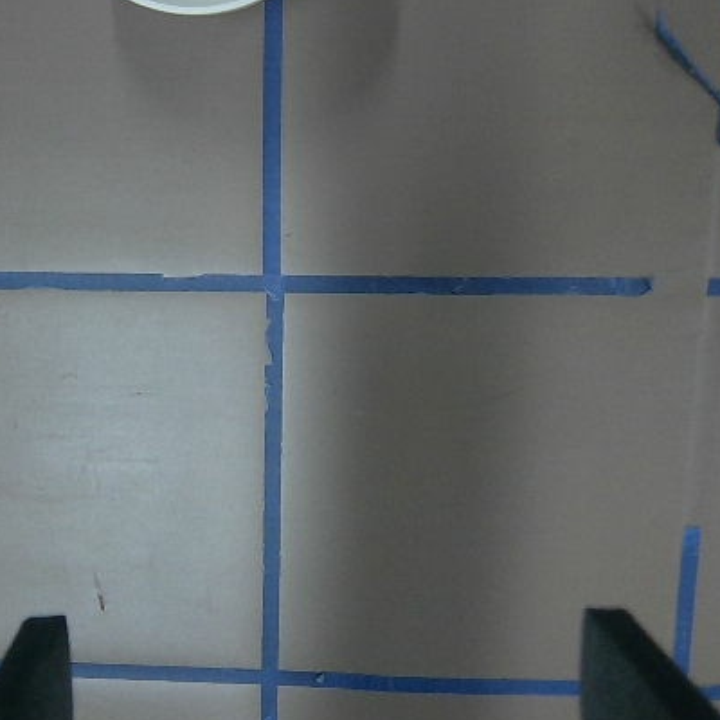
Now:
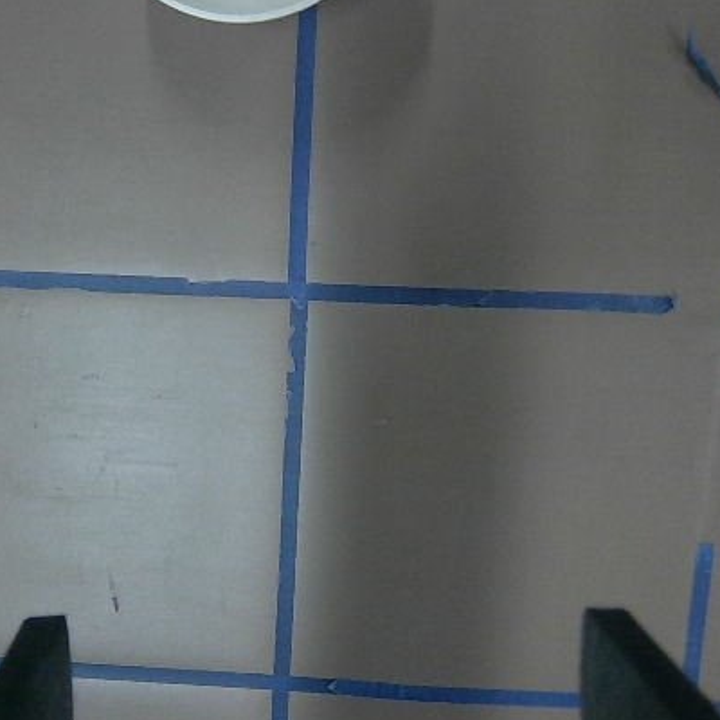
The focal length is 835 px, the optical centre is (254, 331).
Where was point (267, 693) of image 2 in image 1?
[255, 688]
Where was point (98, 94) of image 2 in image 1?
[66, 92]
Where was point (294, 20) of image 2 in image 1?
[259, 10]
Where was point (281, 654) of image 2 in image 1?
[269, 649]
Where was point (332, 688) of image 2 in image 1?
[320, 681]
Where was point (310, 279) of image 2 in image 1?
[285, 272]
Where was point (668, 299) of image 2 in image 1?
[646, 281]
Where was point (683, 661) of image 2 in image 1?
[673, 647]
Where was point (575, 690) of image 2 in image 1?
[567, 679]
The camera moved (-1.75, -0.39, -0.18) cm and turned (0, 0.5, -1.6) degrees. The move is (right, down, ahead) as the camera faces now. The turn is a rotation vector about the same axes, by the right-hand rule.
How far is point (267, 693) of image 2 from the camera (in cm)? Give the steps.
In image 1: (255, 688)
Lens distortion: small
Without the rotation = (255, 688) rotated by (0, -0.5, 1.6) degrees = (238, 688)
Parallax in x = 238 - 267 = -29 px
Pixels from centre = 238 - 254 = -16 px
Depth = (focal length * move right - pixels from centre * move ahead) / parallax = (835 * (-1.75) - (-16) * (-0.18)) / (-29) = (-1461.25 - 2.88) / (-29) = -1464.13 / (-29) = 50.5 cm
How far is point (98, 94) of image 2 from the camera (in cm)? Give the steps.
In image 1: (66, 92)
Lens distortion: small
Without the rotation = (66, 92) rotated by (0, -0.5, 1.6) degrees = (65, 86)
Parallax in x = 65 - 98 = -33 px
Pixels from centre = 65 - 254 = -189 px
Depth = (focal length * move right - pixels from centre * move ahead) / parallax = (835 * (-1.75) - (-189) * (-0.18)) / (-33) = (-1461.25 - 34.02) / (-33) = -1495.27 / (-33) = 45.3 cm
